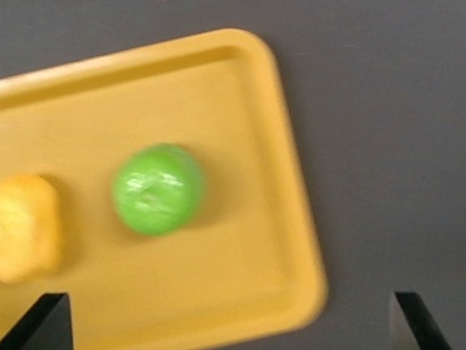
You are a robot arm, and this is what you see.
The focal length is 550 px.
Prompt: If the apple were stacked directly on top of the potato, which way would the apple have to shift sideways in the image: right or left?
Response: left

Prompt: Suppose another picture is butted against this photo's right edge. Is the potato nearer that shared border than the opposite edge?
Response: no

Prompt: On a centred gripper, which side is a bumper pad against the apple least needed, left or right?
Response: right

